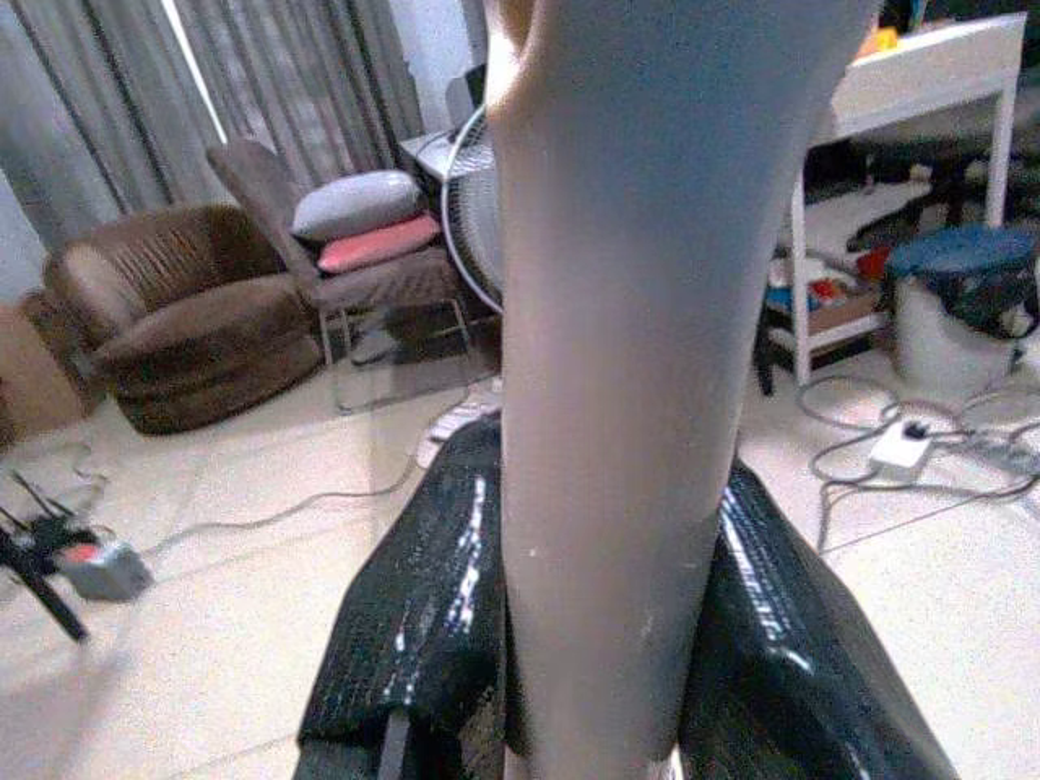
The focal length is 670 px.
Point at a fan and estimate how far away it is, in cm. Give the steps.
Location: (467, 194)
Opposite edges: (464, 125), (476, 292)
Size in the image = √((476 − 464)² + (292 − 125)²) = 167 px
True size ≈ 25.9 cm
Depth = focal length × true size ÷ size in the image = 670 × 25.9 ÷ 167 = 103.9 cm
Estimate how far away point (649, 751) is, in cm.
7.1
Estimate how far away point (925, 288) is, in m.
1.22
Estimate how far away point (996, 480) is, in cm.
107.3
